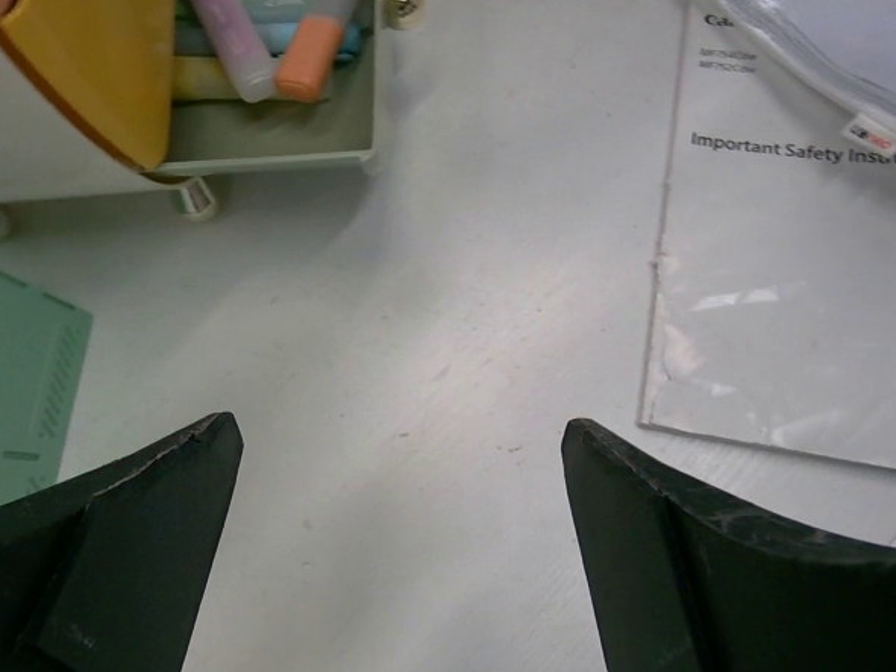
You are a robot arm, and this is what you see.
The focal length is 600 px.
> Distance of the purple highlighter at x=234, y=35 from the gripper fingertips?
253 mm.
